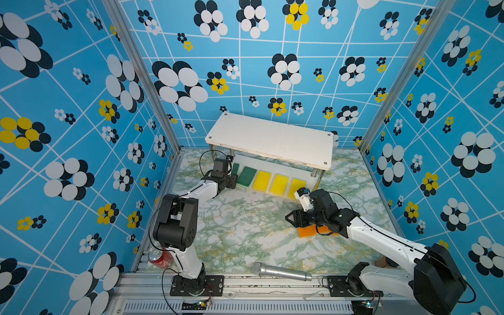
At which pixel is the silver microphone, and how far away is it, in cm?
(260, 268), 75.5 cm
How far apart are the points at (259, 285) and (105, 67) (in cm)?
100.8
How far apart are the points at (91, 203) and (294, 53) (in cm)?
96.6
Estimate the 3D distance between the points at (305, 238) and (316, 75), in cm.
76.2
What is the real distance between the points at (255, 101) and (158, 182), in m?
0.69
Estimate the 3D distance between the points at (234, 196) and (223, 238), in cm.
21.9
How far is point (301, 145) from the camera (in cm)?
76.0
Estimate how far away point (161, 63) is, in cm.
87.6
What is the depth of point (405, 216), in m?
0.91
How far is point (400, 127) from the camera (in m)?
0.94
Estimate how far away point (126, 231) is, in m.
0.80
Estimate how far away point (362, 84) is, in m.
0.94
